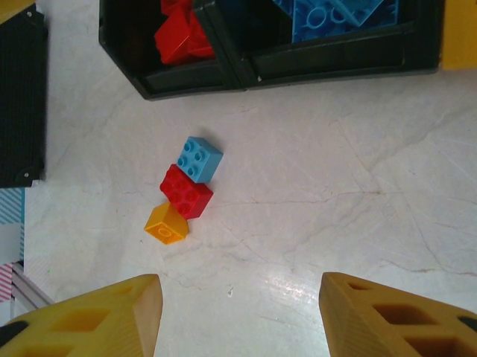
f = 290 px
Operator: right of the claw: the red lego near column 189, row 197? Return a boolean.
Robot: False
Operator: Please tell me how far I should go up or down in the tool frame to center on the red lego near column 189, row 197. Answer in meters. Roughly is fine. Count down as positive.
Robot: 0.06
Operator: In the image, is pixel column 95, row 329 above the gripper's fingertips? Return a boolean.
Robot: False
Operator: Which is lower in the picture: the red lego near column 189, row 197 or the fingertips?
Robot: The fingertips
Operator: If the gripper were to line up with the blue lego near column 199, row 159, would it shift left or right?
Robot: left
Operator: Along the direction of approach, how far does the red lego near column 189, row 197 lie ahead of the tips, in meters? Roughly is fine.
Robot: 0.17
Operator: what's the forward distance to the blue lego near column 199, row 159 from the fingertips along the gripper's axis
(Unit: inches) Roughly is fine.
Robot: 7
